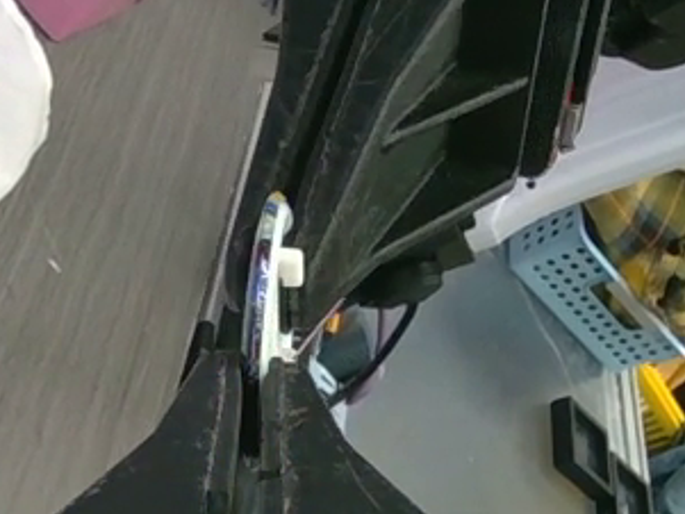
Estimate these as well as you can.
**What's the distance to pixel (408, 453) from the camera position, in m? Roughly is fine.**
0.70 m

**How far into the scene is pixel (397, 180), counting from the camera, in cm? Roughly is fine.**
19 cm

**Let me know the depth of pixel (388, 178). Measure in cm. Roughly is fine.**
19 cm

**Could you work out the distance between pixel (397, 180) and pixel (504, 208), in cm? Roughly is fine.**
36 cm

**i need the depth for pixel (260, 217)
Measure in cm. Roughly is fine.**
16 cm

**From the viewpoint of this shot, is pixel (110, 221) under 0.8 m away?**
Yep

